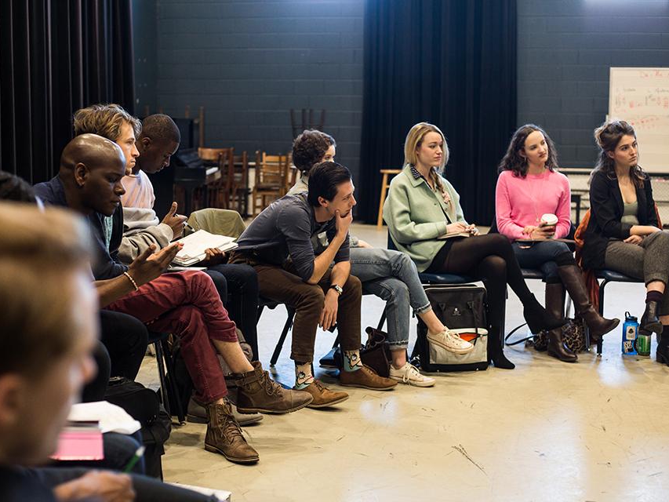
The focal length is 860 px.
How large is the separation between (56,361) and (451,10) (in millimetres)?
9992

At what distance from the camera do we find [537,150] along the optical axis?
175 inches

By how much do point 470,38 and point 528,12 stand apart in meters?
0.77

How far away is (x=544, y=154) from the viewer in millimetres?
4464

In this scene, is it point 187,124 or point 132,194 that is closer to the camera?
point 132,194

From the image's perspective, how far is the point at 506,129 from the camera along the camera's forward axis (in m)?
10.3

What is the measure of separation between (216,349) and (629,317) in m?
2.27

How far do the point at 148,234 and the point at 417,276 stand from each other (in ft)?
4.00

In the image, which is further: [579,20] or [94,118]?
[579,20]

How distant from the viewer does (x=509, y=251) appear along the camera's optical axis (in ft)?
13.2

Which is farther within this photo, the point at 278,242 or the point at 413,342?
the point at 413,342

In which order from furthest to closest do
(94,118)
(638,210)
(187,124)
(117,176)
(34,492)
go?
(187,124) → (638,210) → (94,118) → (117,176) → (34,492)

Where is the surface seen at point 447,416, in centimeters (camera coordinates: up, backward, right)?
(-63, -326, 43)

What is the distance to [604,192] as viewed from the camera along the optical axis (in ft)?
14.1

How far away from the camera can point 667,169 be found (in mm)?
9824

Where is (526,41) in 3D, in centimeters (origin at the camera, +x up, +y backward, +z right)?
(250, -1030, 230)

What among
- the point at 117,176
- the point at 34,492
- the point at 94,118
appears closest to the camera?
the point at 34,492

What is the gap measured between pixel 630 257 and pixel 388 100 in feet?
21.7

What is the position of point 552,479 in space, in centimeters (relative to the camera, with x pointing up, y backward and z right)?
(-70, -264, 67)

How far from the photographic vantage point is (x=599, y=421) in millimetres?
3209

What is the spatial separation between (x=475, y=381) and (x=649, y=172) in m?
6.90

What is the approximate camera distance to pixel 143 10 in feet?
33.8

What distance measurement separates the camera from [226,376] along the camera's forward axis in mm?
3108
